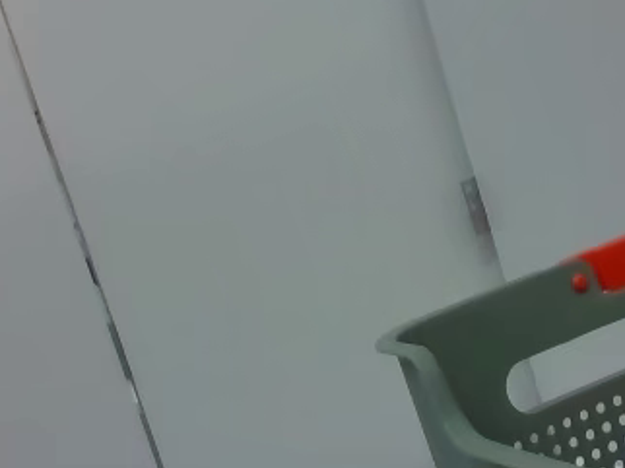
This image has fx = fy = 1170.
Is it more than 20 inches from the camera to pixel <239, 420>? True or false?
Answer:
true
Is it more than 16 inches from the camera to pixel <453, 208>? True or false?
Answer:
true
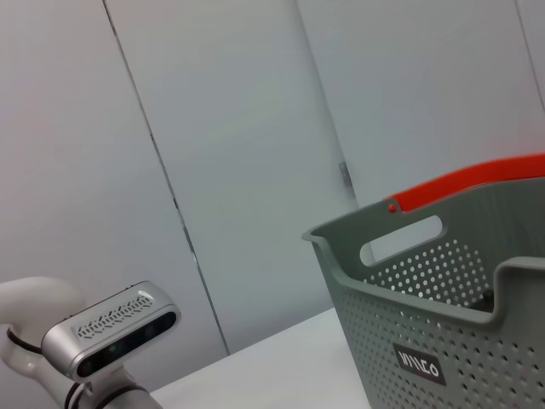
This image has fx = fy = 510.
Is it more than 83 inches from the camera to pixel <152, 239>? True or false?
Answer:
false
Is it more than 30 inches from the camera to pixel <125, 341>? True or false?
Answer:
false
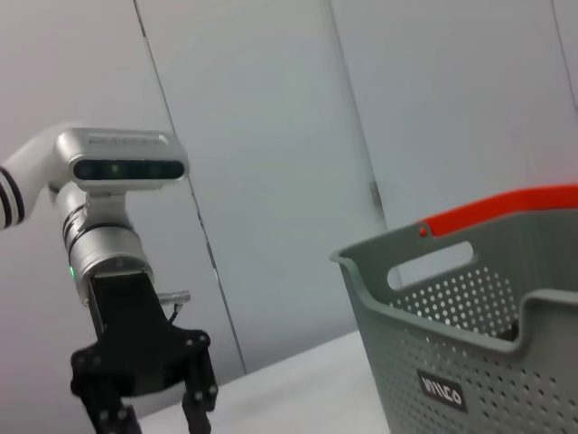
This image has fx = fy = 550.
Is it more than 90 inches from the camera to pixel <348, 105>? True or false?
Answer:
false
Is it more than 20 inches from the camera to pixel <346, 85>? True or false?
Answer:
true
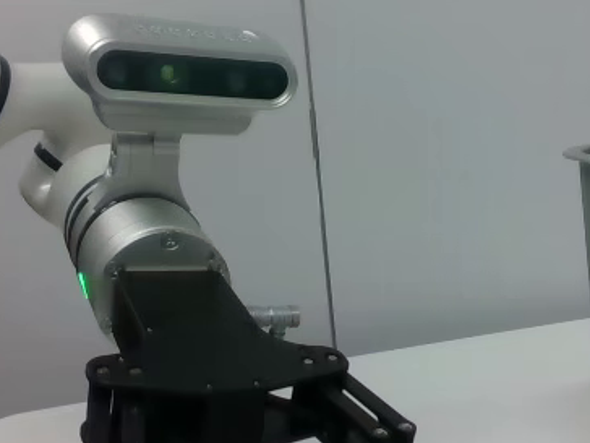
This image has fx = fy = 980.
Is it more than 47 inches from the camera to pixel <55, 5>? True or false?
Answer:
false
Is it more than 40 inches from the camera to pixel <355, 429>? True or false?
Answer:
false
